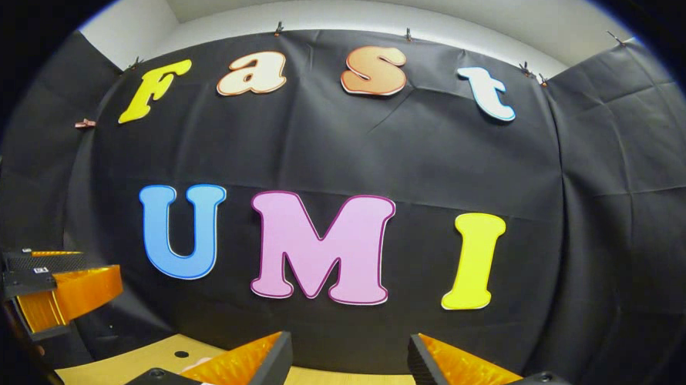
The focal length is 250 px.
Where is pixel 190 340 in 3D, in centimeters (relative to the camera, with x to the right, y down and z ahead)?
(-57.1, 58.0, 61.3)

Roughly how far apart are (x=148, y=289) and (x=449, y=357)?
33.46 inches

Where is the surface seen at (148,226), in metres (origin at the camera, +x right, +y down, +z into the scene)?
(-0.580, 0.086, 0.559)

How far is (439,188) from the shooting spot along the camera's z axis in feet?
1.991

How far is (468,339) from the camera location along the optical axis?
0.527 metres

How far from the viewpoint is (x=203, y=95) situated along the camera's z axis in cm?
64.1

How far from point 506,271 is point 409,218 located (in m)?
0.347

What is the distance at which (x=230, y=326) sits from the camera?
1.869 feet

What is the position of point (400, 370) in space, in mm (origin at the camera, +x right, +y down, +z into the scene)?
(173, 599, 542)

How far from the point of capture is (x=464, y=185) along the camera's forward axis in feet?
2.001

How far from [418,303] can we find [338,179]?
41.5 centimetres

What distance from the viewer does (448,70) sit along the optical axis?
73.7cm

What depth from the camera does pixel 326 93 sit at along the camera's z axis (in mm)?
693

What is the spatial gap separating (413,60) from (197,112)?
0.736 metres

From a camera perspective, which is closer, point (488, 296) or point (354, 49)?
point (488, 296)

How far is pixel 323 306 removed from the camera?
562 mm

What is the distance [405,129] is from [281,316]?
0.671m

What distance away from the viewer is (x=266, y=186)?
0.607 meters

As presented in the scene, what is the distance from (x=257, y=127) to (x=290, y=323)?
2.028 ft

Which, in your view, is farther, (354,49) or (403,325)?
(354,49)

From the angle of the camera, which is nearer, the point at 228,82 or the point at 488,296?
the point at 488,296
